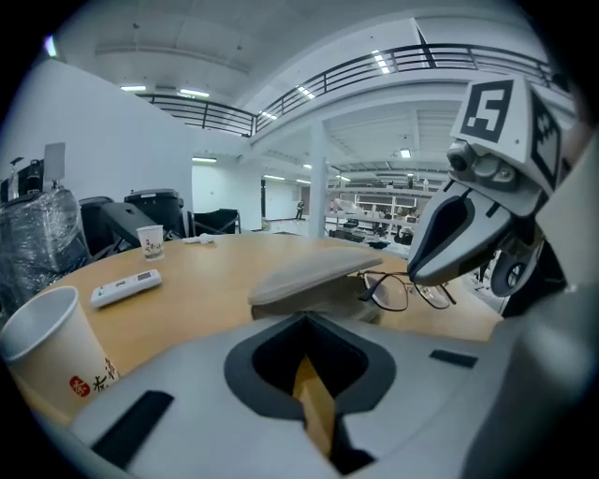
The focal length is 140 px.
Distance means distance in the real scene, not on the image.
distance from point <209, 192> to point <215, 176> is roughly 0.53 m
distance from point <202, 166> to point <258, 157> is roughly 1.71 m
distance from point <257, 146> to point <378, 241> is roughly 3.57 m
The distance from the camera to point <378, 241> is 2.06 m.
